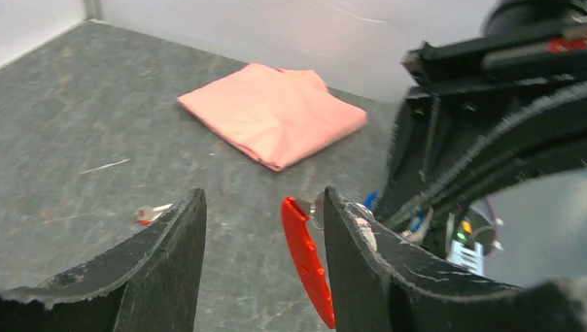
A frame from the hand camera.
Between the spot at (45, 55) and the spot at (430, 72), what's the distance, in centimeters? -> 77.4 cm
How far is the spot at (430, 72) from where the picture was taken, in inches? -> 9.2 in
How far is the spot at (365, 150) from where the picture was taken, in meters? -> 0.694 m
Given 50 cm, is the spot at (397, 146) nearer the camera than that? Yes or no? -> Yes
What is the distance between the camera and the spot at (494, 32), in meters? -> 0.225 m
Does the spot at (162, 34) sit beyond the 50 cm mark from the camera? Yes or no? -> Yes
